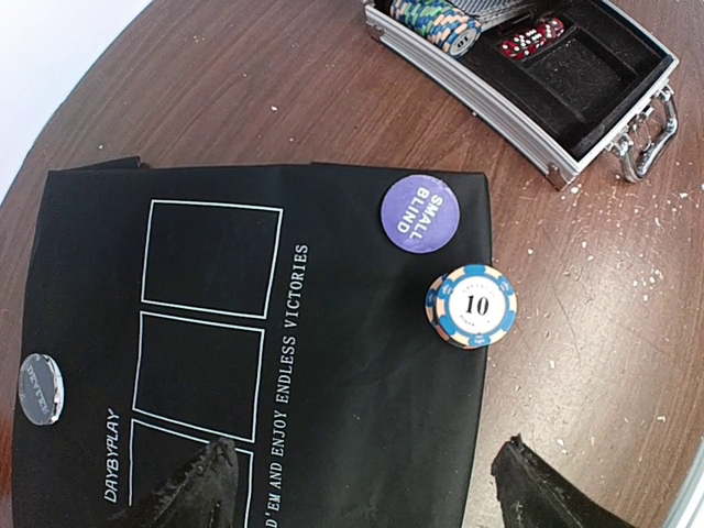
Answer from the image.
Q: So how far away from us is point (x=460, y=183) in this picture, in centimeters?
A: Roughly 21.5 cm from the viewpoint.
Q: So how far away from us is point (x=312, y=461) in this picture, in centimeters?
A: Roughly 19.7 cm from the viewpoint.
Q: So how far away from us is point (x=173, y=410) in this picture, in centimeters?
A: Roughly 21.1 cm from the viewpoint.
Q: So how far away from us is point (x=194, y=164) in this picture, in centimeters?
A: Roughly 25.6 cm from the viewpoint.
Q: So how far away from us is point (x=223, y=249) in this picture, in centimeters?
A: Roughly 22.8 cm from the viewpoint.
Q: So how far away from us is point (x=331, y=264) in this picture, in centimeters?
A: Roughly 22.2 cm from the viewpoint.
